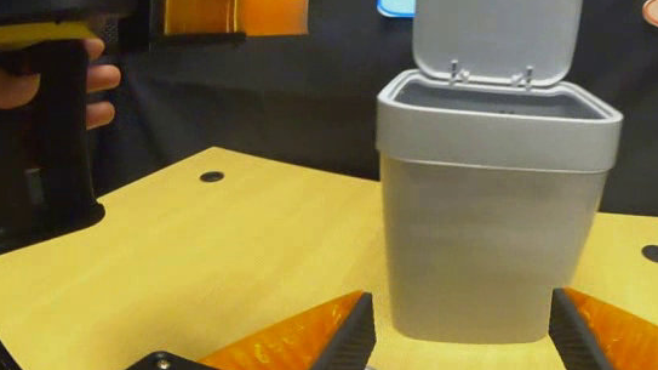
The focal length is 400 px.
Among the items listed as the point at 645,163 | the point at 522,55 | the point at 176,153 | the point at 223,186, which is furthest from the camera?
the point at 176,153

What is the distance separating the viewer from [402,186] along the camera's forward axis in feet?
0.957

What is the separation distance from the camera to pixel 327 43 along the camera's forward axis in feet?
2.341

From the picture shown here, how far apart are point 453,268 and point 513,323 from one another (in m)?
0.108

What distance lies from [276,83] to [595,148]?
2.258 ft

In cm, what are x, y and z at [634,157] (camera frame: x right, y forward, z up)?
(55.2, 54.9, 4.2)

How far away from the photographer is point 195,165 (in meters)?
0.877

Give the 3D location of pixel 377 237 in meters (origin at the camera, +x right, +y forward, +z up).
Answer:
(0.071, 0.585, -0.090)

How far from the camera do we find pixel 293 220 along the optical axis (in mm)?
645

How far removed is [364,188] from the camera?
75.4cm

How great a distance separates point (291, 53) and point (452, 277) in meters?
0.617

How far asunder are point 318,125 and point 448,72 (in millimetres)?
417

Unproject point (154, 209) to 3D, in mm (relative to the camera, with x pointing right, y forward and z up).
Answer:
(-333, 676, -61)

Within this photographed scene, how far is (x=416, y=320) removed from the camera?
369 millimetres

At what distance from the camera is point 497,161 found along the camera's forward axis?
0.827 ft

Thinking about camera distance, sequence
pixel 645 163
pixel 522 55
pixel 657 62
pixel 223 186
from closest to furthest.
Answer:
pixel 522 55 → pixel 657 62 → pixel 645 163 → pixel 223 186

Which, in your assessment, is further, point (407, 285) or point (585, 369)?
point (407, 285)

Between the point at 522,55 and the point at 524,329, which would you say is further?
the point at 522,55

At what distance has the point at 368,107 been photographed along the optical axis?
28.91 inches

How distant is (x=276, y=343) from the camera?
12.0cm

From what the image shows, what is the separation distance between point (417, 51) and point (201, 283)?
0.432 metres

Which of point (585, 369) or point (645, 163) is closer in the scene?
point (585, 369)

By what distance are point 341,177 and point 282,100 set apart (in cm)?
22.4
